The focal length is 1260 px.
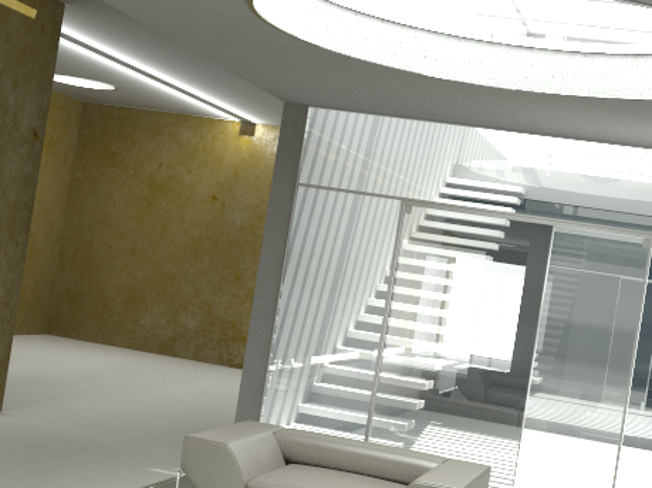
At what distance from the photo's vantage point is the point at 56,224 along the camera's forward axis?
17483 mm

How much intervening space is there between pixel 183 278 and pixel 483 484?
10.7 metres

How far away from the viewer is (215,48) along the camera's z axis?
739 cm

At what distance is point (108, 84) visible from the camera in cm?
1520

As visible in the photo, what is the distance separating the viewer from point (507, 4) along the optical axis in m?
6.27

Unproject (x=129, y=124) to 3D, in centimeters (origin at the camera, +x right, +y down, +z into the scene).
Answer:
(-270, -165, 1750)

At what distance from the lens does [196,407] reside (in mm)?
12163

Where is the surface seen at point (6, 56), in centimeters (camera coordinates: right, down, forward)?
(-237, -139, 944)

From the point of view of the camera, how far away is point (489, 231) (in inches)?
349

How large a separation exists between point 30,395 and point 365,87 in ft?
16.4

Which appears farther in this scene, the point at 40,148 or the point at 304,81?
the point at 40,148

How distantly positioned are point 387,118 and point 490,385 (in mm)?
2067

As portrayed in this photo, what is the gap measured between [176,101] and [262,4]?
32.8 ft

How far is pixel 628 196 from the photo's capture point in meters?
8.67

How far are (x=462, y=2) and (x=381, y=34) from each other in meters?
0.67

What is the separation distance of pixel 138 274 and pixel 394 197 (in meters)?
8.86

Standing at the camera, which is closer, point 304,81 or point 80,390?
point 304,81

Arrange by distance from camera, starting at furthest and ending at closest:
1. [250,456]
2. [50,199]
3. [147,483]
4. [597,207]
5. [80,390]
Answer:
[50,199] > [80,390] > [597,207] > [147,483] > [250,456]

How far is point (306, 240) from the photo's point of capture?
9.27 meters

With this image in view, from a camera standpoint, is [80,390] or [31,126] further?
[80,390]

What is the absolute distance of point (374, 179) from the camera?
361 inches

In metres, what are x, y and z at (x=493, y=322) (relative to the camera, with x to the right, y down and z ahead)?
(1.18, 0.55, 8.83)

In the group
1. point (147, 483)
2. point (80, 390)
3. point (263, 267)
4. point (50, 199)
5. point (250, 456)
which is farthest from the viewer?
point (50, 199)
